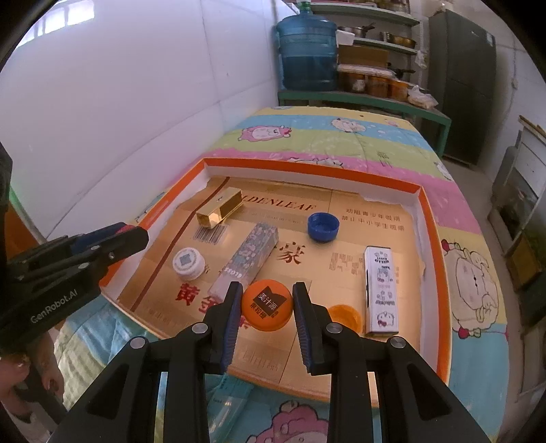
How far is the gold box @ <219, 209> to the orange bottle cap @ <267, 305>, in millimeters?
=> roughly 129 millimeters
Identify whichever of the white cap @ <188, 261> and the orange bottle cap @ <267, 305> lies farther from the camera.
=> It would be the white cap.
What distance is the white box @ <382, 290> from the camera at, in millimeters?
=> It's 143 millimeters away.
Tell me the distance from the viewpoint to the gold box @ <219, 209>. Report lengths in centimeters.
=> I'd estimate 21.2 centimeters.
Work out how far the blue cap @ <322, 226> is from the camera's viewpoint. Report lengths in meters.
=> Approximately 0.199 meters.
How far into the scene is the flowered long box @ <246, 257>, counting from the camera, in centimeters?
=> 16.7 centimeters.
